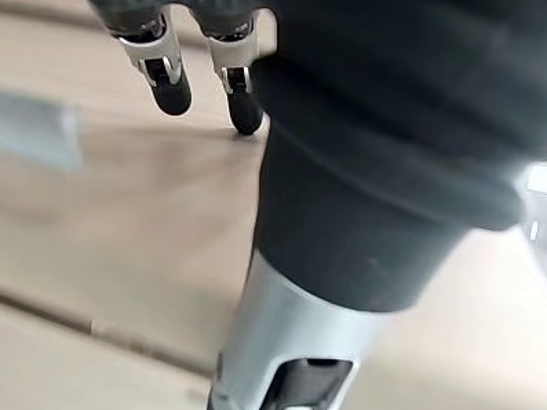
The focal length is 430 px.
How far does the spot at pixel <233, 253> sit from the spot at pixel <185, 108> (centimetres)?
9.8 centimetres
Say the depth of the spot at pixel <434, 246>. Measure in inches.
2.6 inches
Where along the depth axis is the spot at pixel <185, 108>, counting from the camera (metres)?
0.182 metres
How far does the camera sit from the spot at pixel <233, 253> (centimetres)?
10.3 centimetres
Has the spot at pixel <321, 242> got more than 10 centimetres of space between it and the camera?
no
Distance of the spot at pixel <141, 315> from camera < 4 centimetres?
no
